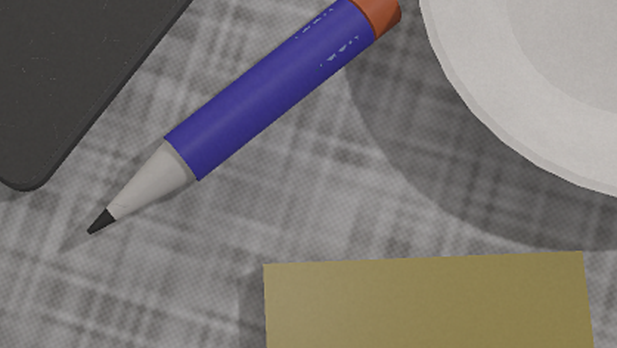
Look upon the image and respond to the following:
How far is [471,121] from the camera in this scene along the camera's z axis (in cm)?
27.1

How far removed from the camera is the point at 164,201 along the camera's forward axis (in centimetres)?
26.1

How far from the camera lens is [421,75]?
0.898ft

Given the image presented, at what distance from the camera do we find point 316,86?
0.857ft

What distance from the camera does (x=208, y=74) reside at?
0.890 ft

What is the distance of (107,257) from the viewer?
25.6cm

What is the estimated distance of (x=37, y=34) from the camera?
0.263 m

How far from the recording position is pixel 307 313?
0.812ft
